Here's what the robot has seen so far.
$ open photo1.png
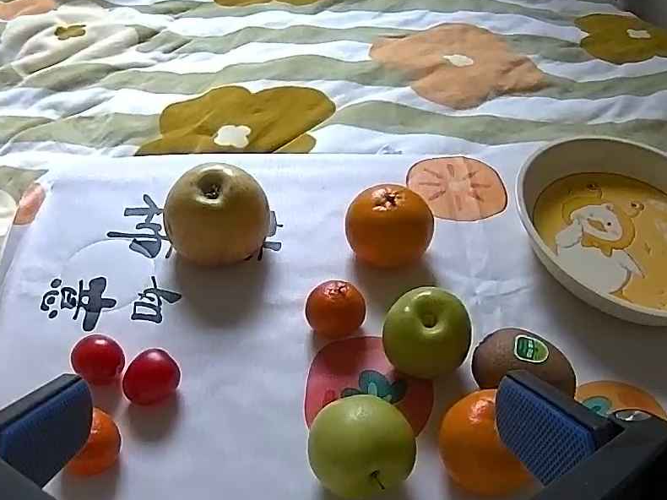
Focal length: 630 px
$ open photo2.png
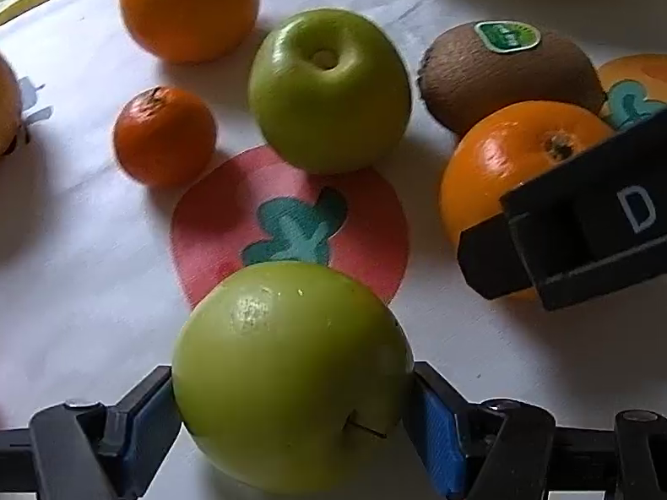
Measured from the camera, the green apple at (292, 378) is 11.7 centimeters away.
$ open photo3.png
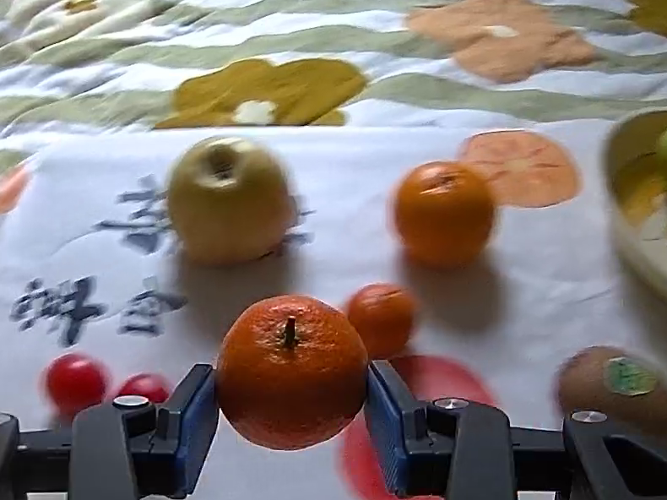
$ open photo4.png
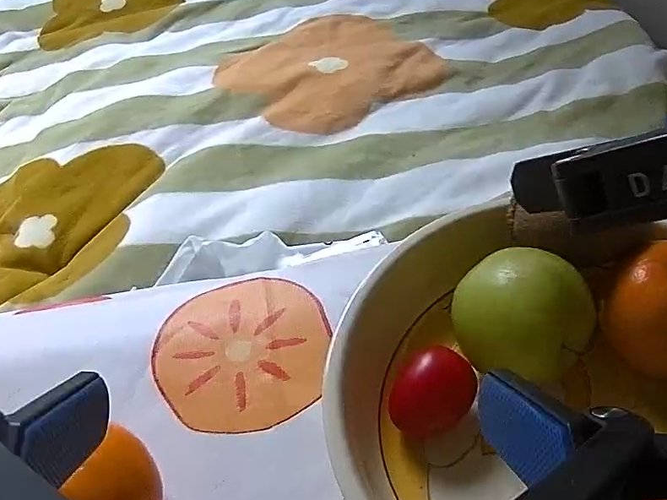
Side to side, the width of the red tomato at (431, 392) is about 3.6 centimeters.
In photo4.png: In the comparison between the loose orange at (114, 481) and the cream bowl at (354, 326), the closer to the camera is the loose orange.
